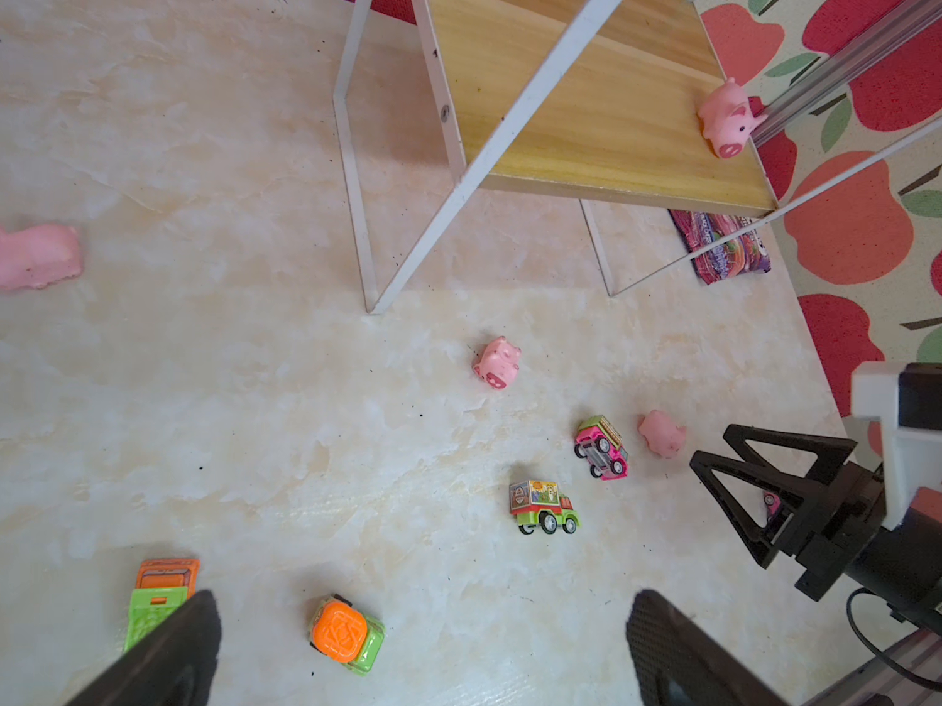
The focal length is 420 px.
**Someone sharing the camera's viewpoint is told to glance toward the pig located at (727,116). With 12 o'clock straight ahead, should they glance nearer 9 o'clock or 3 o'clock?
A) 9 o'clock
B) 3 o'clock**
B

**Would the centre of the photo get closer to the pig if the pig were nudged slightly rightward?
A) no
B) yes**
A

